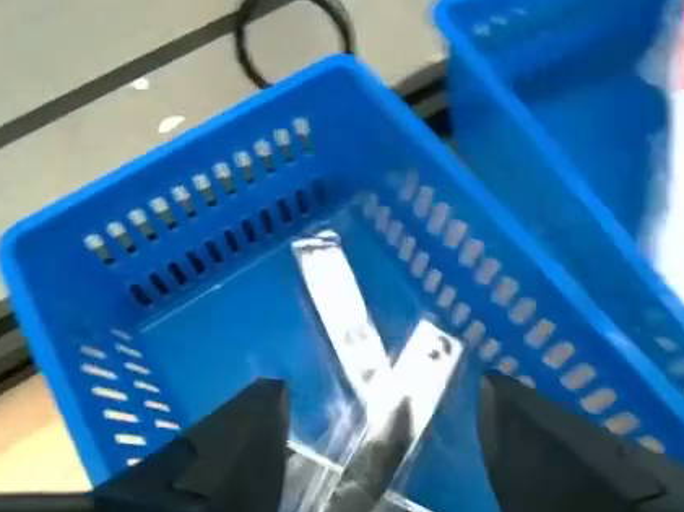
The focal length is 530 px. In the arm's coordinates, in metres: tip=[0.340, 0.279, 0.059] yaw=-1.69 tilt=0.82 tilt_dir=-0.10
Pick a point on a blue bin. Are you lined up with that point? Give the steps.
Blue bin: at (184, 242)
Going straight down, the gripper lands at: (374, 432)
Error right in the picture ~ -0.058 m
Error up in the picture ~ 0.057 m
Picture right, in the arm's axes = (cos(yaw), sin(yaw)) = (cos(-1.69), sin(-1.69)) = (-0.119, -0.993)
Picture up, in the arm's axes = (-sin(yaw), cos(yaw)) = (0.993, -0.119)
Move = error right * picture right + error up * picture up = -0.058 * (-0.119, -0.993) + 0.057 * (0.993, -0.119) = (0.064, 0.051) m
New position = tip + move = (0.340, 0.279) + (0.064, 0.051) = (0.404, 0.330) m
Distance to move = sqrt(0.064**2 + 0.051**2) = 0.082 m
Lined up (within 0.02 m)? 0.082 >= 0.02, so no
